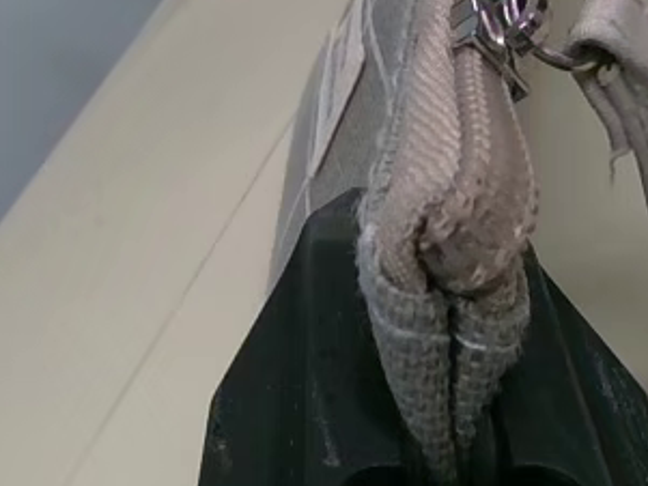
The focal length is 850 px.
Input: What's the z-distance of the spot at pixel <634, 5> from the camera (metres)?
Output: about 0.079 m
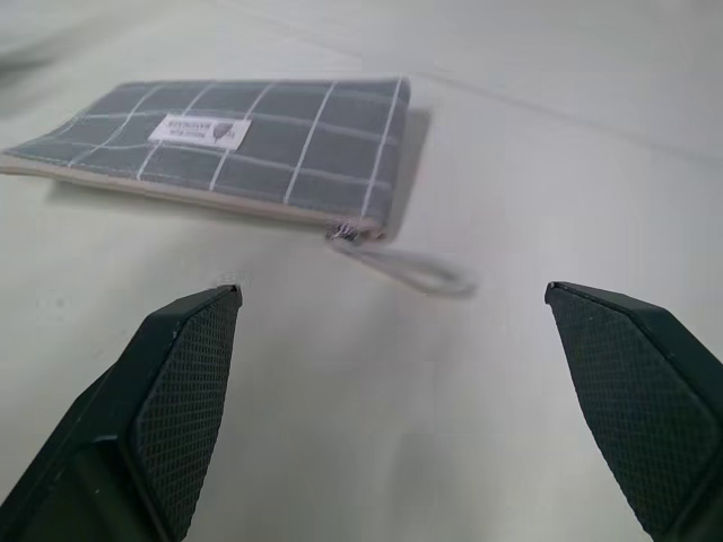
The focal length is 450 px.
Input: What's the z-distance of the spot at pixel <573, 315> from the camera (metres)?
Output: about 0.091 m
